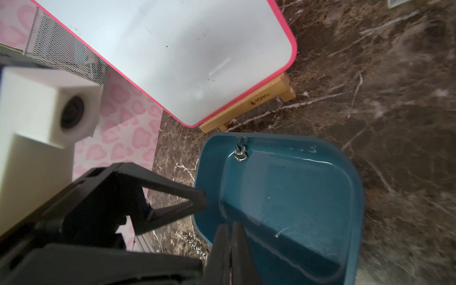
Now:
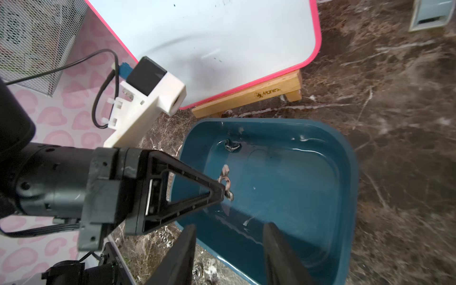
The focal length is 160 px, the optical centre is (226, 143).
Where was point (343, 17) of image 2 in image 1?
[324, 9]
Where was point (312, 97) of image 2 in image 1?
[305, 93]
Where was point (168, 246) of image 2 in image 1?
[198, 253]
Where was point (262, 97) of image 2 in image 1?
[257, 104]
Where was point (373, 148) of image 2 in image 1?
[371, 133]
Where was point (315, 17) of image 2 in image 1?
[284, 25]
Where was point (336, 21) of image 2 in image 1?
[318, 14]
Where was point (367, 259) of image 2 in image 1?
[380, 248]
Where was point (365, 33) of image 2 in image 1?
[347, 19]
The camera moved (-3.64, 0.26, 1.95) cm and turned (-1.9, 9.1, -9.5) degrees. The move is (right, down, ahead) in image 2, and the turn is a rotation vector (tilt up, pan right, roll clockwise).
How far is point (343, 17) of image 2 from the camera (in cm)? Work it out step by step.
In image 1: (324, 9)
Lens distortion: small, but non-square pixels can throw off triangulation
Estimated depth: about 23.9 cm
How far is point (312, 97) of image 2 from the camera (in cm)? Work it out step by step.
In image 1: (305, 93)
Lens distortion: small
With the camera's turn undone = (305, 93) rotated by (1.9, -9.1, 9.5) degrees = (283, 102)
Parallax in x = 283 - 312 = -29 px
Pixels from centre = 283 - 226 = 57 px
Depth = (focal length * move right - pixels from centre * move ahead) / parallax = (160 * (-3.64) - 57 * 1.95) / (-29) = (-582.4 - 111.15) / (-29) = -693.55 / (-29) = 23.9 cm
